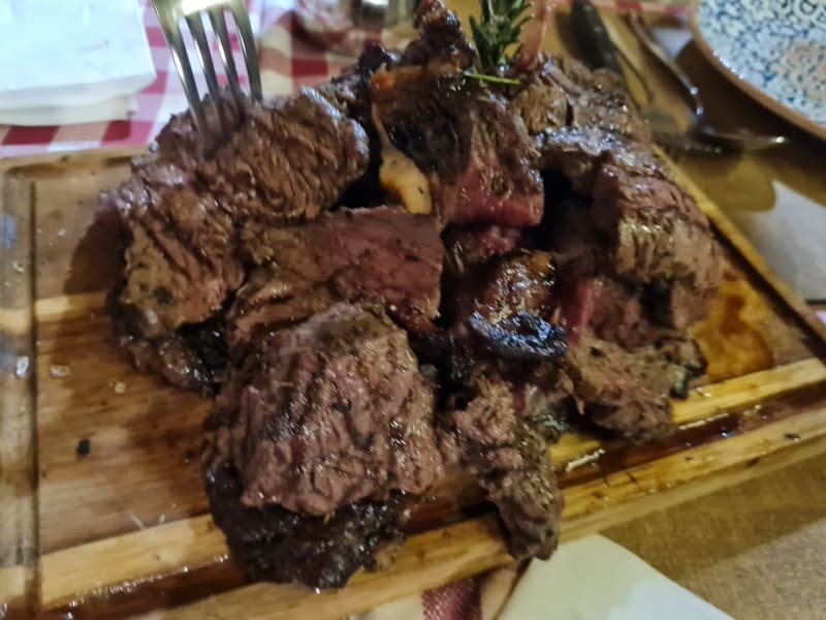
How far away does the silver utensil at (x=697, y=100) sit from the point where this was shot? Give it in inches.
About 27.9 in.
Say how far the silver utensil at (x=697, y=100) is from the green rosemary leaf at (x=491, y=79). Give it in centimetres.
That's roughly 25.9 cm.
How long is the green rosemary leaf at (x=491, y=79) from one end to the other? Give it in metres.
0.025 m end to end.
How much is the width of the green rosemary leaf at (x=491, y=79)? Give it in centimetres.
0.3 cm, roughly.
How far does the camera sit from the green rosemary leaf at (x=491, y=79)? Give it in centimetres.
Close to 49.3 cm.
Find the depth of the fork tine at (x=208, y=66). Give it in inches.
Roughly 18.3 in.
